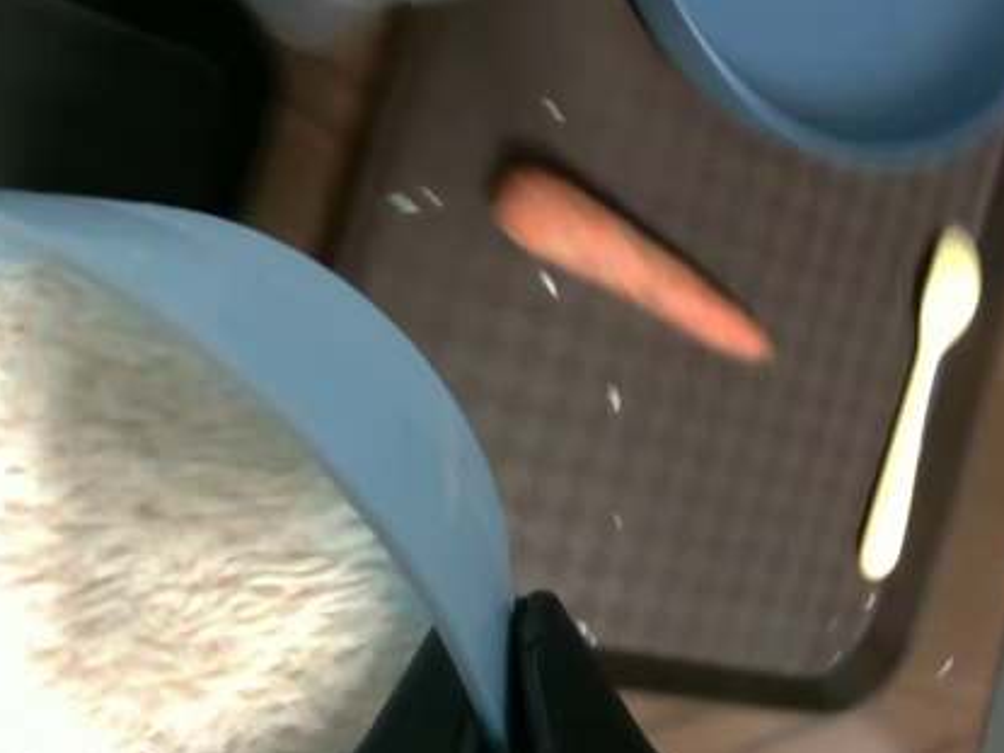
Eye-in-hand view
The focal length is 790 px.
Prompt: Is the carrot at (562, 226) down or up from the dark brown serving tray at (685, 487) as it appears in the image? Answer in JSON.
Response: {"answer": "up"}

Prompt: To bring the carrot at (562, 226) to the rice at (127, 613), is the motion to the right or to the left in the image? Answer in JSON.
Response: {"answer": "left"}

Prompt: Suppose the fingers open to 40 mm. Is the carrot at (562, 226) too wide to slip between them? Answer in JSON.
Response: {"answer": false}

